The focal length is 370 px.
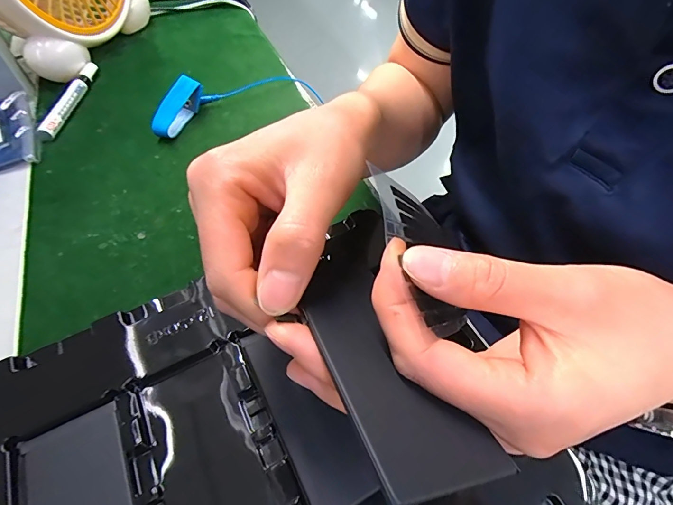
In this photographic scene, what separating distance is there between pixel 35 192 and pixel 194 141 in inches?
5.91

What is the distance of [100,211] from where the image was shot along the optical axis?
33.7 cm

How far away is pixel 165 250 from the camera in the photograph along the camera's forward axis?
0.311 meters

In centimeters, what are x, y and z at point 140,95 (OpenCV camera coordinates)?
(-23.5, -18.8, 44.9)

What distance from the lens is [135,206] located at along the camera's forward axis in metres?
0.340

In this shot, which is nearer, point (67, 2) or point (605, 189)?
point (605, 189)

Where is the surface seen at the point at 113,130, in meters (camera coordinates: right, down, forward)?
(-0.243, -0.132, 0.408)

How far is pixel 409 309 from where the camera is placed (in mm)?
126

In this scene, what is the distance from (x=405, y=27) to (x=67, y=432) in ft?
1.210

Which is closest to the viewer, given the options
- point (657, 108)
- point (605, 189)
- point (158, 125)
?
point (657, 108)

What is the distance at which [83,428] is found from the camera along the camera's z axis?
0.681 feet

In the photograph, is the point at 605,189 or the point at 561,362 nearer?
the point at 561,362

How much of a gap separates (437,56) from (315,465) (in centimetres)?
30.9

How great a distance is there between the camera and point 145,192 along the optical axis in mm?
351

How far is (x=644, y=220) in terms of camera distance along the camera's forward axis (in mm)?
182

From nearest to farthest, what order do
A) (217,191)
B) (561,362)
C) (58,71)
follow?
(561,362) → (217,191) → (58,71)

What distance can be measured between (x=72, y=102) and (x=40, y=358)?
0.325 meters

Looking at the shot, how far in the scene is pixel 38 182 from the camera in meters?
0.357

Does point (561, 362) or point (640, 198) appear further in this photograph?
point (640, 198)

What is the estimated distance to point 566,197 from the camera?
20.9cm

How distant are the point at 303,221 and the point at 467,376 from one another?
0.075 m

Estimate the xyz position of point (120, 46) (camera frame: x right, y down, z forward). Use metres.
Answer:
(-0.298, -0.284, 0.517)

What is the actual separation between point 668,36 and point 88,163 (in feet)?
1.434
